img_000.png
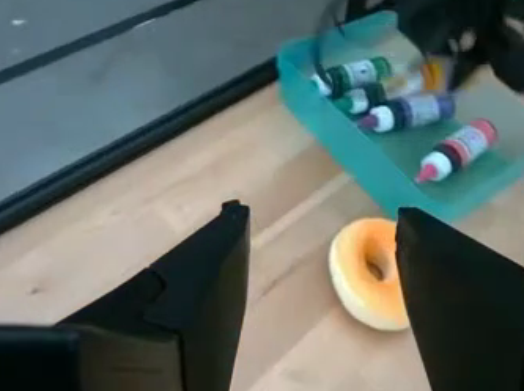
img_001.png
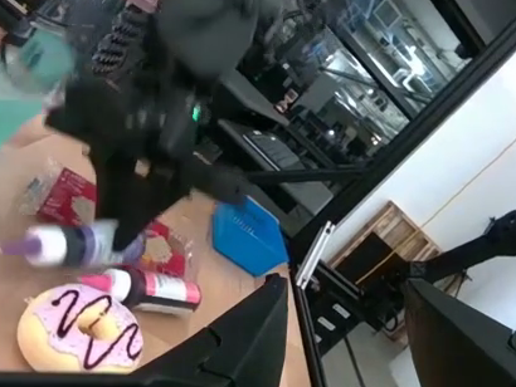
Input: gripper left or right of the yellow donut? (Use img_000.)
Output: Left
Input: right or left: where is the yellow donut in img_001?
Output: Left
